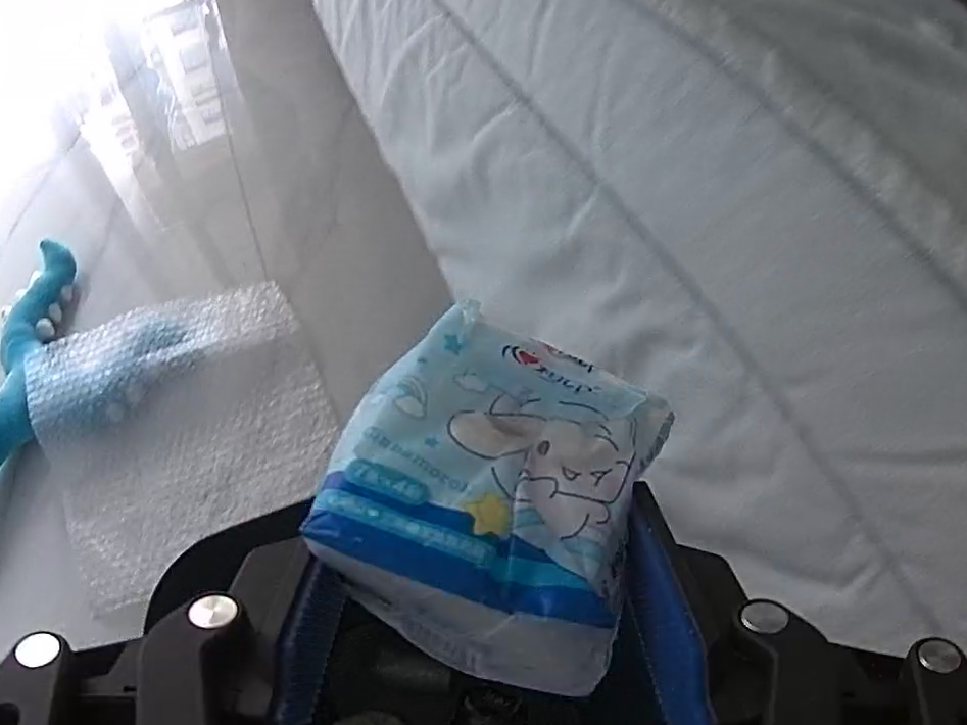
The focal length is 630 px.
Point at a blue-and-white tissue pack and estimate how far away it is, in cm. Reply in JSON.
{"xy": [477, 489], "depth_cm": 10.1}
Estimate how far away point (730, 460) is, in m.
0.189
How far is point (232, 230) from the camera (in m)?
0.679
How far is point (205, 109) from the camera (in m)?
0.797
